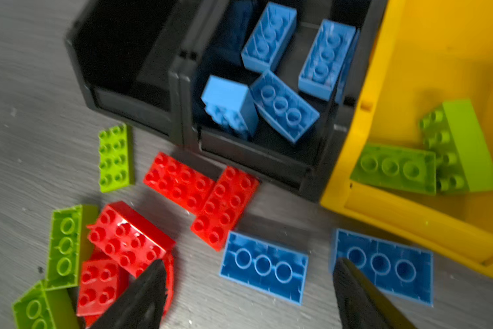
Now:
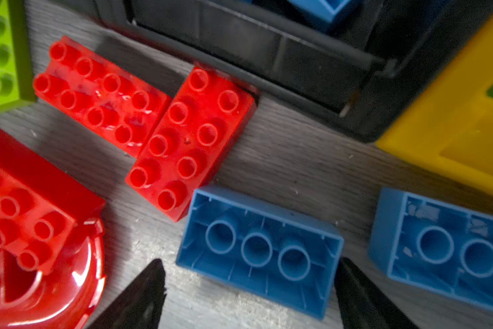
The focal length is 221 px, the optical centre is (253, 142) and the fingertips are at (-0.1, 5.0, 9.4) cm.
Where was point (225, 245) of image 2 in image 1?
[245, 263]
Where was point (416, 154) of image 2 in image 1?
[334, 207]
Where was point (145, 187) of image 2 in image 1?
[201, 231]
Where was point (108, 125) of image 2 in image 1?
[183, 198]
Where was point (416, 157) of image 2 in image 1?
[335, 209]
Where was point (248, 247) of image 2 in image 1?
[258, 264]
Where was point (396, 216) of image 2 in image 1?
[334, 242]
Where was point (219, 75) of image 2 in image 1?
[240, 170]
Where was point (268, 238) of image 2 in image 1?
[269, 258]
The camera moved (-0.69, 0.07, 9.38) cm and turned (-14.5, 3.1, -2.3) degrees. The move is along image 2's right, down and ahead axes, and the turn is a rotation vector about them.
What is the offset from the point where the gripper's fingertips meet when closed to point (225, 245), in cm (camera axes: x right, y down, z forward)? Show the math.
Same point in image 1: (245, 263)
Lens distortion: small, but non-square pixels can throw off triangulation
Estimated depth ≈ 9.7 cm
Right of the camera ≈ -1.2 cm
Down from the camera ≈ 4.2 cm
From the fingertips = (right, down, depth) - fingertips = (-1.2, 4.2, 9.7) - (-0.1, 5.0, 9.4) = (-1.1, -0.8, 0.3) cm
Would closing now pinch that exact spot? maybe
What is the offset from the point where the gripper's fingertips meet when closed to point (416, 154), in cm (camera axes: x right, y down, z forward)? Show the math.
Same point in image 1: (334, 207)
Lens distortion: small
Without the rotation = (334, 207) rotated by (14.5, -3.1, 2.3) degrees = (316, 151)
Parallax in x = 316 - 416 = -100 px
Pixels from centre = 316 - 253 = 63 px
Depth = (focal length · move right - pixels from centre · move ahead) / parallax = (221 · (-0.69) - 63 · 9.38) / (-100) = (-152.49 - 590.94) / (-100) = -743.43 / (-100) = 7.4 cm
Right of the camera = (x - centre x) · depth / focal length = (416 - 253) · 7.4 / 221 = 5.5 cm
Down from the camera = (y - centre y) · depth / focal length = (154 - 142) · 7.4 / 221 = 0.4 cm
From the fingertips = (right, down, depth) - fingertips = (5.5, 0.4, 7.4) - (-0.1, 5.0, 9.4) = (5.6, -4.6, -2.0) cm
Would closing now pinch that exact spot? no
